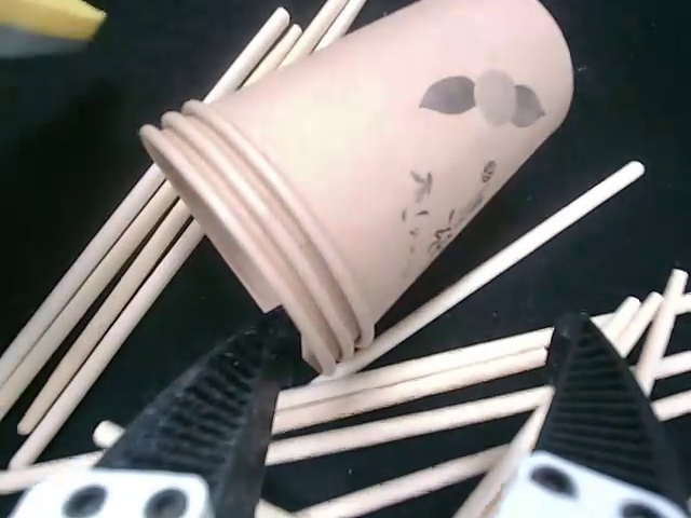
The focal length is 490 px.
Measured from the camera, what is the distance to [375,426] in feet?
0.516

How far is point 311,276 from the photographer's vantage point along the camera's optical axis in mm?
104

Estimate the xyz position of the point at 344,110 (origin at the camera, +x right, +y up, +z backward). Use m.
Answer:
(-0.002, 0.034, -0.111)

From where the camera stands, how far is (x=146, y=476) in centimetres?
7.7

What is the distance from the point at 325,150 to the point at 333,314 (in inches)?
1.43

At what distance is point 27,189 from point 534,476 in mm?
168

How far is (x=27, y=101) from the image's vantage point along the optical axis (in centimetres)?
16.1

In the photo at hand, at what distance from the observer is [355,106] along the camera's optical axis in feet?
0.368

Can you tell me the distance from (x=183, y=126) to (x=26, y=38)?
0.104 meters

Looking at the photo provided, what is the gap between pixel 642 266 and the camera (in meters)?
0.176

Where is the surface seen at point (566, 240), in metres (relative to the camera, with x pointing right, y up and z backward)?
(0.075, 0.007, -0.174)

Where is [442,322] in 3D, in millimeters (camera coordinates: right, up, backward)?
(30, -22, -167)

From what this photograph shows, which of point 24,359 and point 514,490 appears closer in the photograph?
point 514,490

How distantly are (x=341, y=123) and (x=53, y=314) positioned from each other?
11.5 cm

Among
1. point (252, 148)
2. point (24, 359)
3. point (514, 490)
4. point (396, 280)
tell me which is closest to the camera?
point (514, 490)

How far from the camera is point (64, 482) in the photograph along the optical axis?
74 millimetres

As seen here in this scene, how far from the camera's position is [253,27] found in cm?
17.1

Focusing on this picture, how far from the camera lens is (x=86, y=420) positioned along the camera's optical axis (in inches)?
6.07

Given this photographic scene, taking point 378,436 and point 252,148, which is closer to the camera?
point 252,148

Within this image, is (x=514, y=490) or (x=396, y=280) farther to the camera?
(x=396, y=280)

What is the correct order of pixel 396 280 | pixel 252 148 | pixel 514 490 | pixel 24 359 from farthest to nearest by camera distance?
pixel 24 359, pixel 396 280, pixel 252 148, pixel 514 490

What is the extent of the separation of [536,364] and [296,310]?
0.098 meters

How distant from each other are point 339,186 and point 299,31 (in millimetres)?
92
